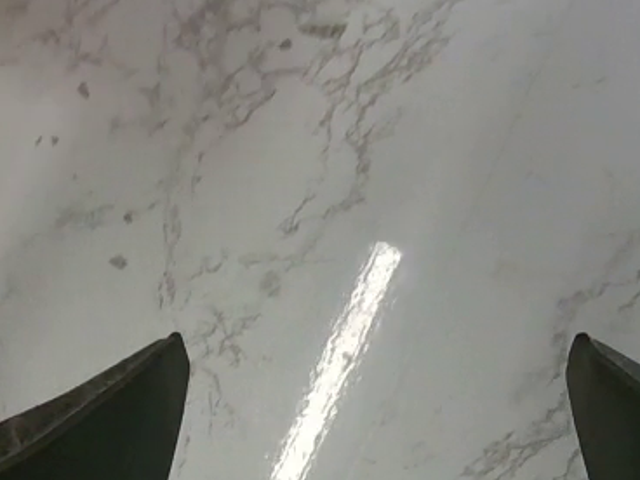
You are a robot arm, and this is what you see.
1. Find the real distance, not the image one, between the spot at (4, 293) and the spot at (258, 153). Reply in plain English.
Measured point to point, the spot at (4, 293) and the spot at (258, 153) are 0.176 m apart.
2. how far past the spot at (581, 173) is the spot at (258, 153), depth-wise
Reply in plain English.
The distance from the camera to the spot at (258, 153) exceeds that to the spot at (581, 173) by 0.061 m.
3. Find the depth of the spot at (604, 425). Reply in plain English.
The depth of the spot at (604, 425) is 0.121 m.
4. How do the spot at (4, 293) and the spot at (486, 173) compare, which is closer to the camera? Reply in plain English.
Of the spot at (4, 293) and the spot at (486, 173), nearest the camera position is the spot at (486, 173).
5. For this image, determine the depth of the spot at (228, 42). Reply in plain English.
By my estimate, the spot at (228, 42) is 0.378 m from the camera.
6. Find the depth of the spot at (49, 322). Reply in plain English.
The z-distance from the camera to the spot at (49, 322) is 0.398 m.
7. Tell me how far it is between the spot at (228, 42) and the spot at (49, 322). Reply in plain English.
The spot at (49, 322) lies at a distance from the spot at (228, 42) of about 0.187 m.
